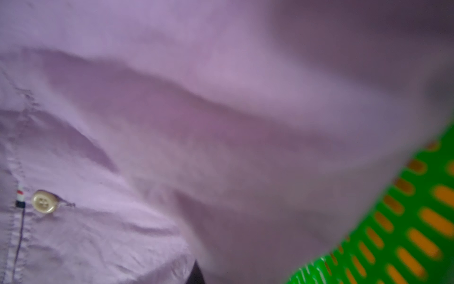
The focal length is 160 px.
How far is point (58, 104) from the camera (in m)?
0.095
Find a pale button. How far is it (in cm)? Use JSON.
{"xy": [45, 201], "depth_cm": 11.3}
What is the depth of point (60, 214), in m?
0.116
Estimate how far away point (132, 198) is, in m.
0.106
